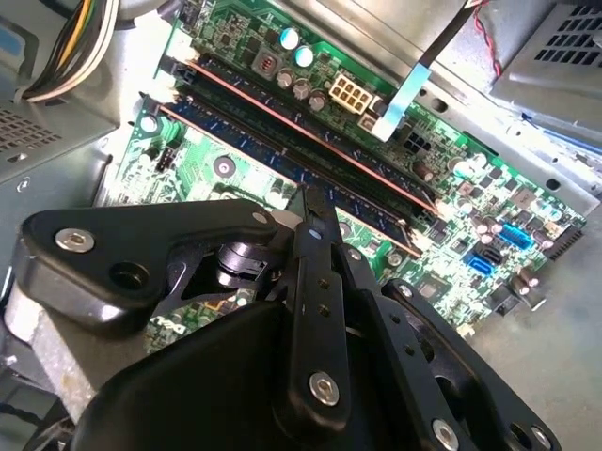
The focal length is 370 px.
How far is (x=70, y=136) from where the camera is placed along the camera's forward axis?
6.58 inches

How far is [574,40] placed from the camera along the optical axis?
148mm

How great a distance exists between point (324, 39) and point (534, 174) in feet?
0.460

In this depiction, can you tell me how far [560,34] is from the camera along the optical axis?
15.9 cm

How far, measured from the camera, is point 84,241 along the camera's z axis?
7.0 cm

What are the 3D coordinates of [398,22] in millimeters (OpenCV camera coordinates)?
(49, -101, 183)

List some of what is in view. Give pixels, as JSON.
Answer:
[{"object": "flat blue-tipped cable", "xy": [400, 102]}]

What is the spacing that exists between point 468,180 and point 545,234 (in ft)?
0.196

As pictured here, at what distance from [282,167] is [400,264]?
0.333 ft

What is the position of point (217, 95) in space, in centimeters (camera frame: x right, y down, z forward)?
(-3.9, -6.2, 17.7)

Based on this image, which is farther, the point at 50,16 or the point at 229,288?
the point at 50,16

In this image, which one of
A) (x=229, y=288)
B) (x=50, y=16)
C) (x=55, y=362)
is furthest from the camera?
(x=50, y=16)

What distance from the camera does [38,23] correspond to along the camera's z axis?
0.586 feet

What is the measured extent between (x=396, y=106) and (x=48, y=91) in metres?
0.162

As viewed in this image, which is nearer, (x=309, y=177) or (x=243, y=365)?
(x=243, y=365)

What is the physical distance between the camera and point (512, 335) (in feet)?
0.738

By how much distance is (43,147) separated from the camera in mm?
151

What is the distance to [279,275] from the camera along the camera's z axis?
4.50 inches
